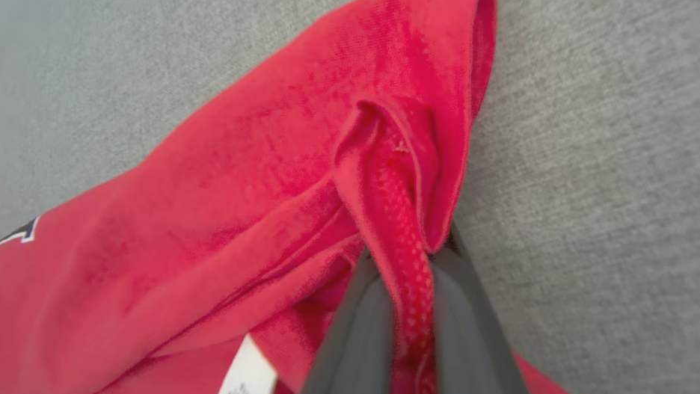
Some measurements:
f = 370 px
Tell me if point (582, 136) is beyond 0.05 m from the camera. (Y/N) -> Y
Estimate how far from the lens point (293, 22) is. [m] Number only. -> 0.124
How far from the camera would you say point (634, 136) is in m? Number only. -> 0.069
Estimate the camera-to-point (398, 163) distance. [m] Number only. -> 0.084
